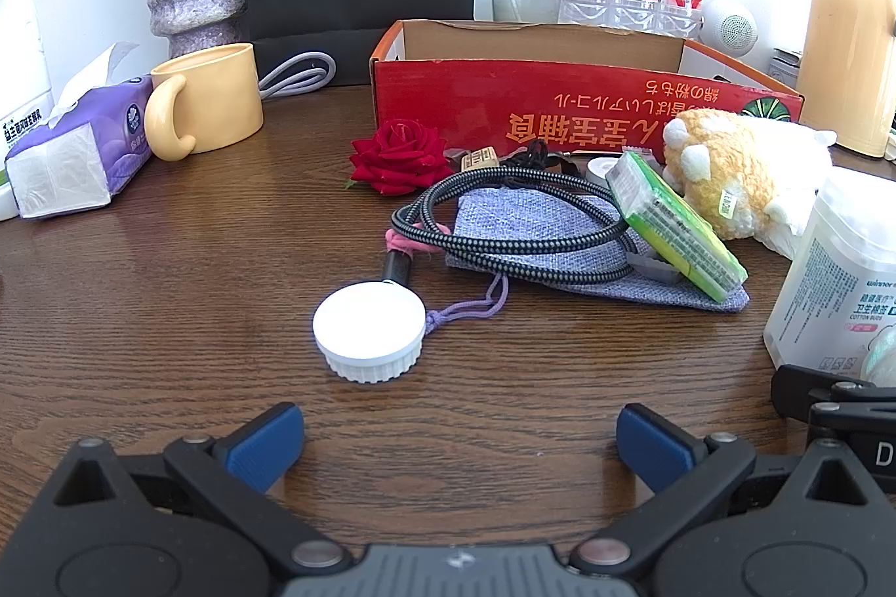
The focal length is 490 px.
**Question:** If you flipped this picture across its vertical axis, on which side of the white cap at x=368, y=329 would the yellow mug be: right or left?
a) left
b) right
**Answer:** b

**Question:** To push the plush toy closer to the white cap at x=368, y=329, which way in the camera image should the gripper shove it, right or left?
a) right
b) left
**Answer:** b

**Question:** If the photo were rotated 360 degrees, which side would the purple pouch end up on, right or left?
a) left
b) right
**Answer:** a

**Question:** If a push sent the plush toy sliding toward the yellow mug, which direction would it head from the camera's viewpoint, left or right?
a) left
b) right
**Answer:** a

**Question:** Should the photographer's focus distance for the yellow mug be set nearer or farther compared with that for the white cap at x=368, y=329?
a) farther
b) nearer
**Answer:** a

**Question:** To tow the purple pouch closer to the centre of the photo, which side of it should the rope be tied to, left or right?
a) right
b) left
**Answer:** a

